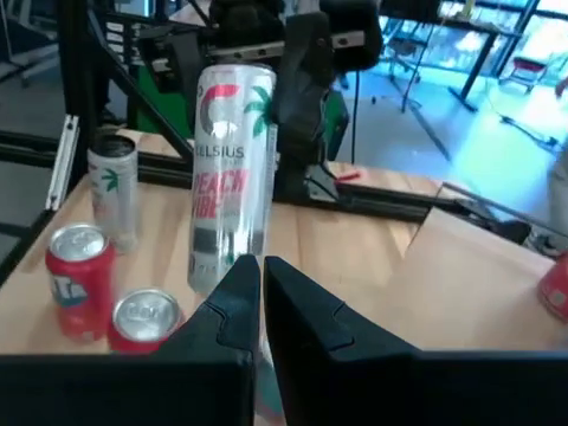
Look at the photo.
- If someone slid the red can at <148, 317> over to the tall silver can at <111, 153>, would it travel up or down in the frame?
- up
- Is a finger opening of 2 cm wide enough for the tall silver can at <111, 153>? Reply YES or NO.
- NO
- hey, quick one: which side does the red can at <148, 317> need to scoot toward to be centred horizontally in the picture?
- right
